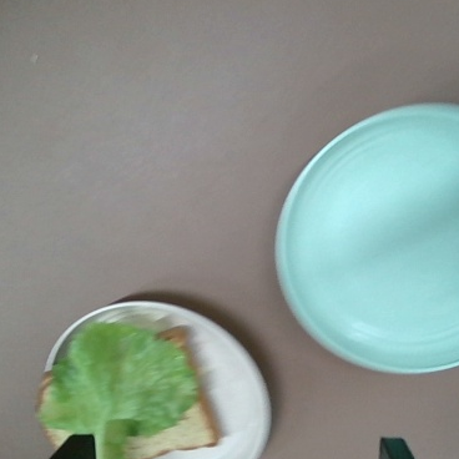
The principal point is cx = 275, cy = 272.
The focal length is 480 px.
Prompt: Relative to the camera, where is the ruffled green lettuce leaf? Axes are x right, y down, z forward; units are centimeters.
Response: (-12.5, 8.4, 38.7)

